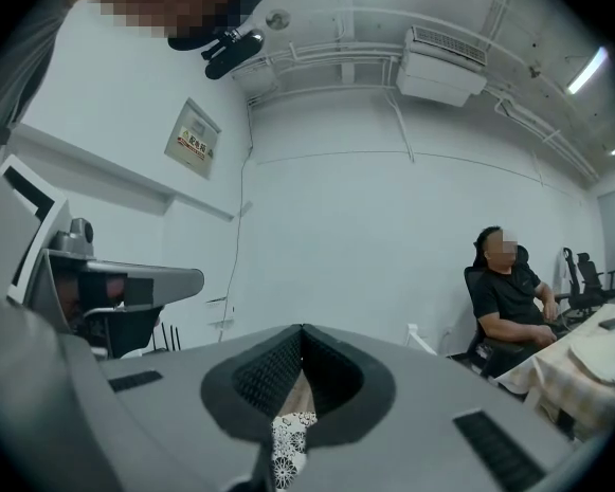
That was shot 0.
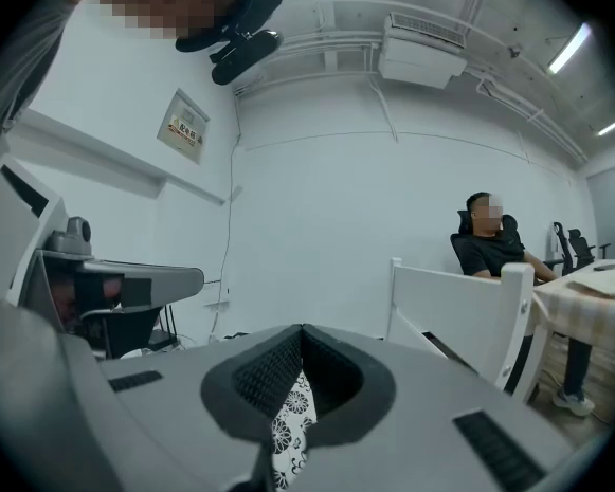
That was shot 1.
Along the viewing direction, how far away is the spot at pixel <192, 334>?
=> 93 centimeters.
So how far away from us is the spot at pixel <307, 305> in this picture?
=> 137 centimeters.
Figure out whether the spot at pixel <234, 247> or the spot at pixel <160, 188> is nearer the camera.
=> The spot at pixel <160, 188>.
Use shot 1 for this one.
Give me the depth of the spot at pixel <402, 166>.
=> 128 centimeters.
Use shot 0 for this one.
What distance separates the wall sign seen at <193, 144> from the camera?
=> 89 centimeters.
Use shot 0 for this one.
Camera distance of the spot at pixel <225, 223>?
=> 135 centimeters.
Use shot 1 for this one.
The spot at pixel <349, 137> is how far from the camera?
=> 136 centimeters.
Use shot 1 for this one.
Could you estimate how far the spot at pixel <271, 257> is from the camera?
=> 142 centimeters.
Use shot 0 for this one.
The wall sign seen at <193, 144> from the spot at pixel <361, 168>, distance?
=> 138 centimeters.
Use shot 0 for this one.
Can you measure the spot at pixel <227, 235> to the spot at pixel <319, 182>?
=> 97 centimeters.
